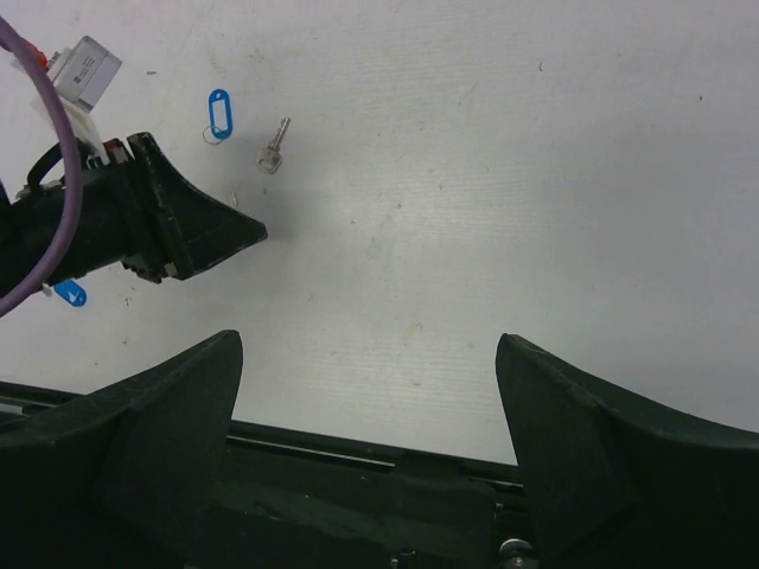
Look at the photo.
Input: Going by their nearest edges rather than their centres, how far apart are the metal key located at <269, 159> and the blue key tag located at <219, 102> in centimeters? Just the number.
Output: 3.8
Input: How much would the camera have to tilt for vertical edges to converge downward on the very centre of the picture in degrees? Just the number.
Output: 18
